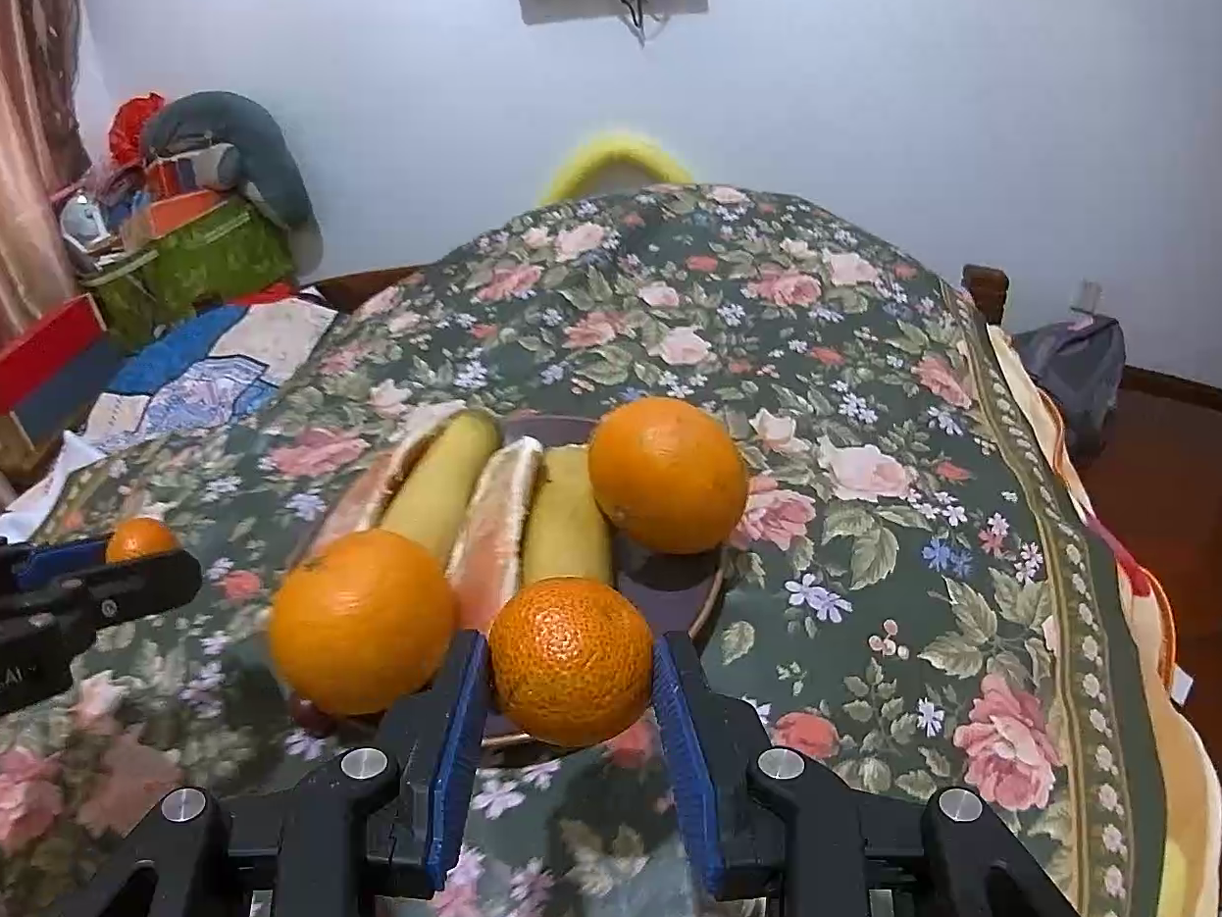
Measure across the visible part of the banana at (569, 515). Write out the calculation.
Real size ≈ 2.8 cm
Edges: (529, 515), (601, 515)
Size in pixels = 601 − 529 = 72 px
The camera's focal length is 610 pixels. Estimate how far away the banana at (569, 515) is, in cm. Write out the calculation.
Depth = focal length × real size / size in pixels = 610 × 2.8 / 72 = 23.7 cm
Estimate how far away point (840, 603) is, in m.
0.227
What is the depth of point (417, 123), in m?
1.281
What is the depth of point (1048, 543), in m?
0.230
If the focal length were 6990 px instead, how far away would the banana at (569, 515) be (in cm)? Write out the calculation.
Depth = focal length × real size / size in pixels = 6990 × 2.8 / 72 = 271.8 cm
